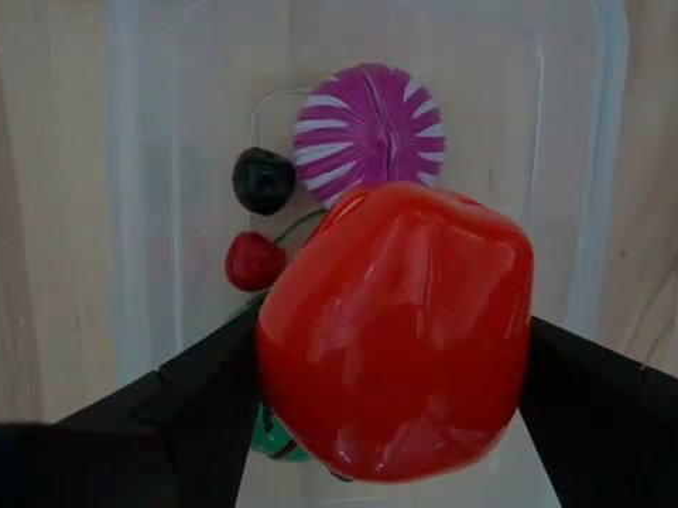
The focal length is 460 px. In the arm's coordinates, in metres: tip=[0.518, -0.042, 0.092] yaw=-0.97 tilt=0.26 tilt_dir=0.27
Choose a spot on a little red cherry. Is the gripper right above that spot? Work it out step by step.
Little red cherry: at (253, 260)
Spot straight below the gripper: (387, 338)
Gap right in the image ≈ -0.039 m
Gap up in the image ≈ 0.012 m
Image right, in the arm's axes = (cos(yaw), sin(yaw)) = (cos(-0.97), sin(-0.97)) = (0.565, -0.825)
Image up, in the arm's axes = (-sin(yaw), cos(yaw)) = (0.825, 0.565)
Move = gap right · image right + gap up · image up = -0.039 · (0.565, -0.825) + 0.012 · (0.825, 0.565) = (-0.012, 0.039) m
Target = tip + move = (0.518, -0.042) + (-0.012, 0.039) = (0.506, -0.003) m
Distance to move = √((-0.012)² + 0.039²) = 0.041 m
Lined up (within 0.02 m)? 0.041 ≥ 0.02, so no
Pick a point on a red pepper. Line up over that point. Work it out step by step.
Red pepper: at (396, 332)
Spot straight below the gripper: (387, 338)
Gap right in the image ≈ -0.004 m
Gap up in the image ≈ 0.010 m
Image right, in the arm's axes = (cos(yaw), sin(yaw)) = (cos(-0.97), sin(-0.97)) = (0.565, -0.825)
Image up, in the arm's axes = (-sin(yaw), cos(yaw)) = (0.825, 0.565)
Move = gap right · image right + gap up · image up = -0.004 · (0.565, -0.825) + 0.010 · (0.825, 0.565) = (0.006, 0.009) m
Target = tip + move = (0.518, -0.042) + (0.006, 0.009) = (0.524, -0.033) m
Distance to move = √(0.006² + 0.009²) = 0.011 m
Lined up before the move (within 0.02 m)? 0.011 < 0.02, so yes
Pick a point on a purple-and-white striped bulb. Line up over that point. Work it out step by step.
Purple-and-white striped bulb: at (370, 129)
Spot straight below the gripper: (387, 338)
Gap right in the image ≈ 0.002 m
Gap up in the image ≈ 0.056 m
Image right, in the arm's axes = (cos(yaw), sin(yaw)) = (cos(-0.97), sin(-0.97)) = (0.565, -0.825)
Image up, in the arm's axes = (-sin(yaw), cos(yaw)) = (0.825, 0.565)
Move = gap right · image right + gap up · image up = 0.002 · (0.565, -0.825) + 0.056 · (0.825, 0.565) = (0.047, 0.030) m
Target = tip + move = (0.518, -0.042) + (0.047, 0.030) = (0.565, -0.012) m
Distance to move = √(0.047² + 0.030²) = 0.056 m
Lined up before the move (within 0.02 m)? 0.056 ≥ 0.02, so no
